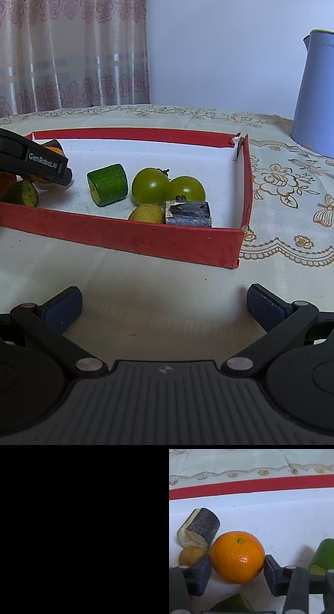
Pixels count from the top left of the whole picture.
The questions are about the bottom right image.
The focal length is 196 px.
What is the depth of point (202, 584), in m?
0.108
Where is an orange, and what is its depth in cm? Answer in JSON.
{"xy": [237, 556], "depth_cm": 12.8}
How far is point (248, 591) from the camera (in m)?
0.155
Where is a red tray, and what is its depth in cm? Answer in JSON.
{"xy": [251, 483], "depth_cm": 23.7}
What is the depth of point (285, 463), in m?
0.351
